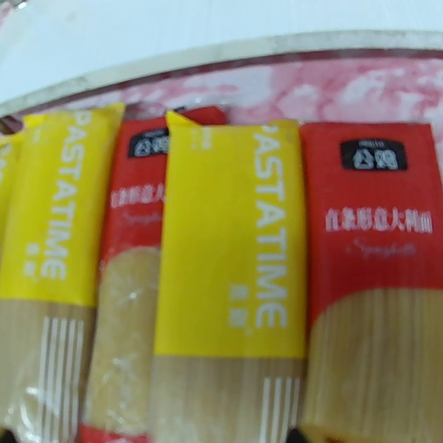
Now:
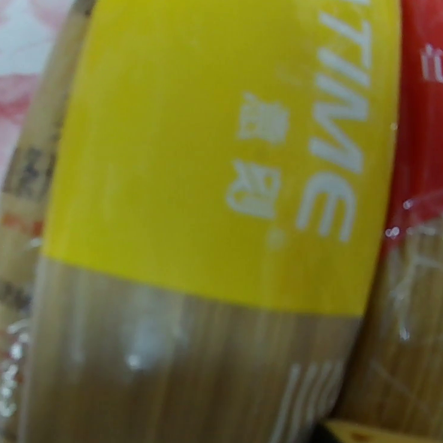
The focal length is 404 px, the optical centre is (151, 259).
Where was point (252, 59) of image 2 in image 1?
[31, 231]
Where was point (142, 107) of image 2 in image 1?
[10, 251]
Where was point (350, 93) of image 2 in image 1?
[59, 232]
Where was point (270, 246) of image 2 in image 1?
[33, 281]
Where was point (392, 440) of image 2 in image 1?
on the gripper
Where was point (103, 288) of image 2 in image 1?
[3, 302]
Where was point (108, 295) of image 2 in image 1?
[4, 304]
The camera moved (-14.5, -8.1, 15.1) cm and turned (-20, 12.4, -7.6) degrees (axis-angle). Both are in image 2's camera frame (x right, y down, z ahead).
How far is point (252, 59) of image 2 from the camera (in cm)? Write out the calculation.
Match in image 1: (31, 231)
Lens distortion: too large to triangulate
Depth ≈ 6.8 cm
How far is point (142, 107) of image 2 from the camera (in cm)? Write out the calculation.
Match in image 1: (10, 251)
Lens distortion: too large to triangulate
Depth ≈ 7.5 cm
